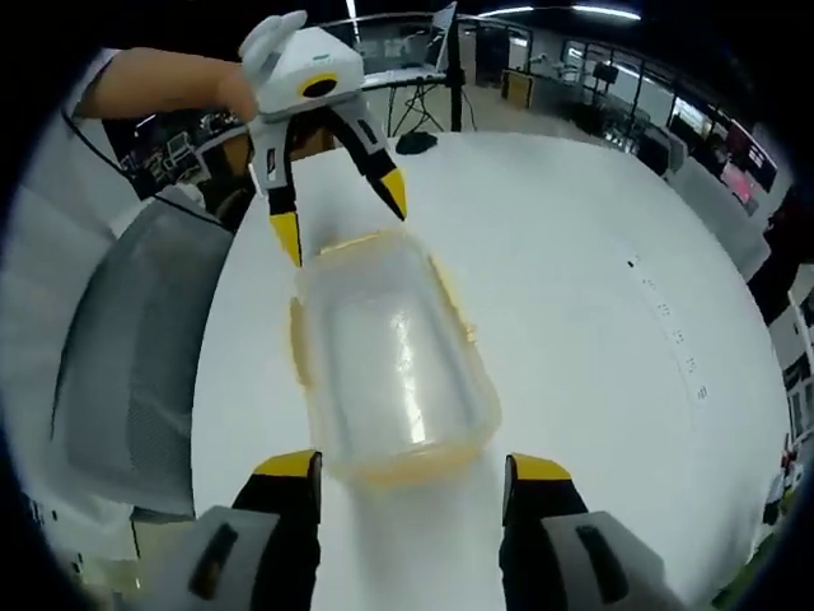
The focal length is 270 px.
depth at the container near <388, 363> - 24 cm
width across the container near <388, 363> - 17 cm
